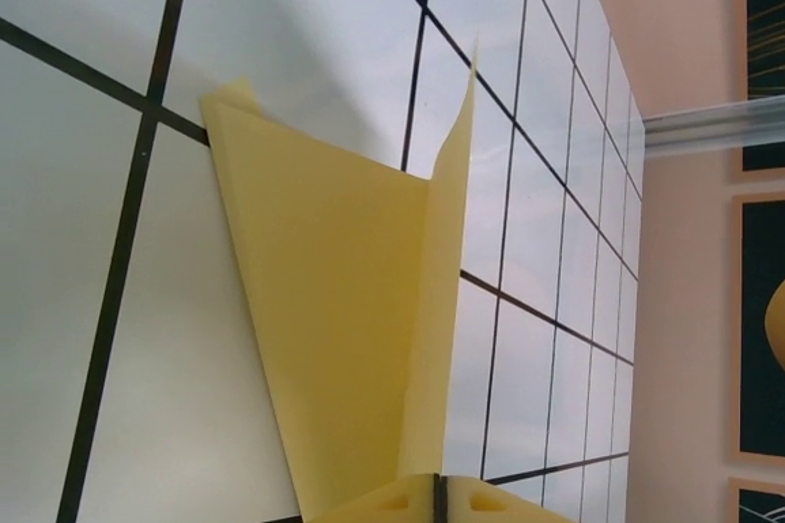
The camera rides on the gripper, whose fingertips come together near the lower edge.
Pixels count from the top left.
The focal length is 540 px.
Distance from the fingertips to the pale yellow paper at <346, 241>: 9.6 cm.
